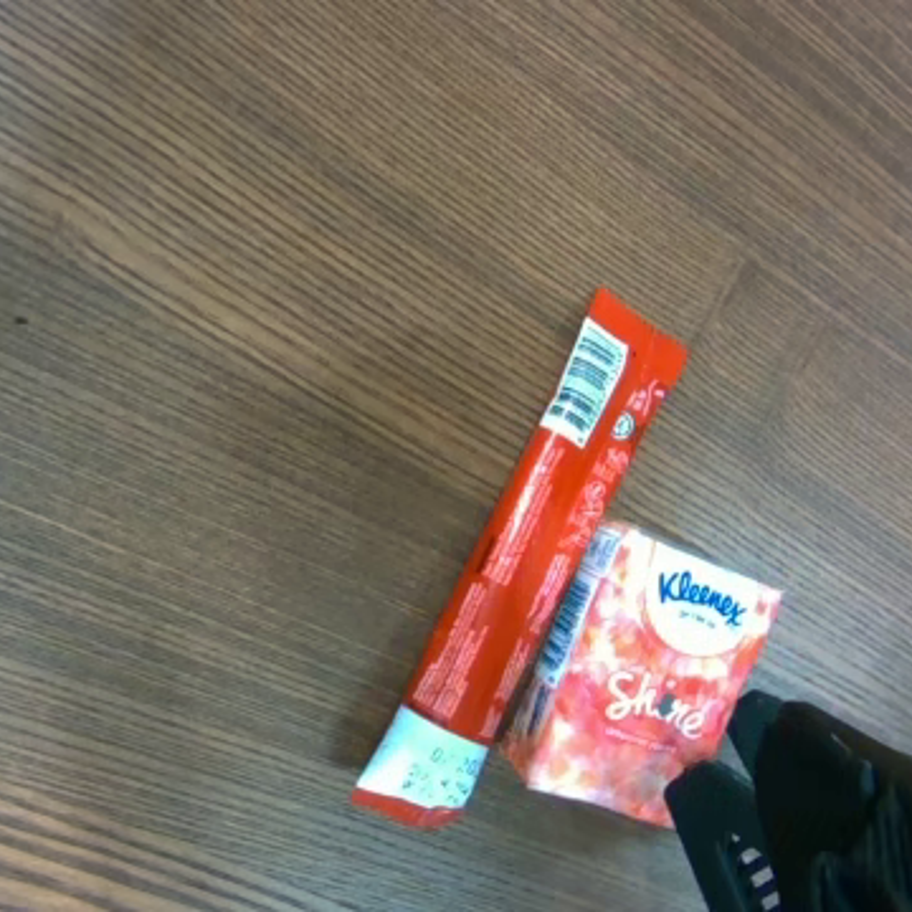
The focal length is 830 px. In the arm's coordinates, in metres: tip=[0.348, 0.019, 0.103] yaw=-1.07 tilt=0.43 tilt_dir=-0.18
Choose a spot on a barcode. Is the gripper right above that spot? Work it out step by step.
Barcode: at (596, 358)
Where the gripper would land: (222, 530)
Offset right in the picture ≈ 0.101 m
Offset up in the picture ≈ 0.044 m
Picture right, in the arm's axes = (cos(yaw), sin(yaw)) = (cos(-1.07), sin(-1.07)) = (0.480, -0.877)
Picture up, in the arm's axes = (-sin(yaw), cos(yaw)) = (0.877, 0.480)
Move = offset right × picture right + offset up × picture up = 0.101 × (0.480, -0.877) + 0.044 × (0.877, 0.480) = (0.087, -0.067) m
New position = tip + move = (0.348, 0.019) + (0.087, -0.067) = (0.435, -0.048) m
Distance to move = √(0.087² + (-0.067)²) = 0.110 m
Lined up (within 0.02 m)? 0.110 ≥ 0.02, so no
